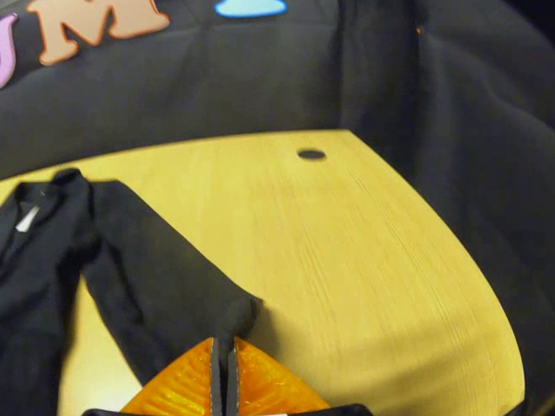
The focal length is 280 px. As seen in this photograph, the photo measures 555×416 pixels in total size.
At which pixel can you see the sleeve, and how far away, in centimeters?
(162, 282), 25.8 centimeters

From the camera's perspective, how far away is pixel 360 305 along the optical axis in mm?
249

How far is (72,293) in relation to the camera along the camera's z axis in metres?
0.234

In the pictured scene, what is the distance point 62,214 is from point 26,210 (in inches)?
4.99

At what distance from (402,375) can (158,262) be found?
0.283 m

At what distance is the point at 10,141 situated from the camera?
0.529 meters

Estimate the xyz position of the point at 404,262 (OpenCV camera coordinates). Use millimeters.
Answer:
(155, 65, 304)

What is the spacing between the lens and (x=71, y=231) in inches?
12.32

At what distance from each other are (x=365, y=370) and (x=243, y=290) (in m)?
0.143

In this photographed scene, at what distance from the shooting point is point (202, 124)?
2.211ft

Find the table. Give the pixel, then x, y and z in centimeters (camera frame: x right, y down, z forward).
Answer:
(358, 257), at (9.6, 6.0, 31.0)

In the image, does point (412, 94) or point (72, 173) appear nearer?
point (72, 173)

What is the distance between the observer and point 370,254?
0.315 m

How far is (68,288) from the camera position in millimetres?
237

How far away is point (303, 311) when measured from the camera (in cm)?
24.2

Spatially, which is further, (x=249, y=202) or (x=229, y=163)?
(x=229, y=163)

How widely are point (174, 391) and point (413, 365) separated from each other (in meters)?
0.209

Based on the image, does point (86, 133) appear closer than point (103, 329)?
No

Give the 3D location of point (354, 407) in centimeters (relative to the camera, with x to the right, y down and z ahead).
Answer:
(3.0, 6.9, 6.5)
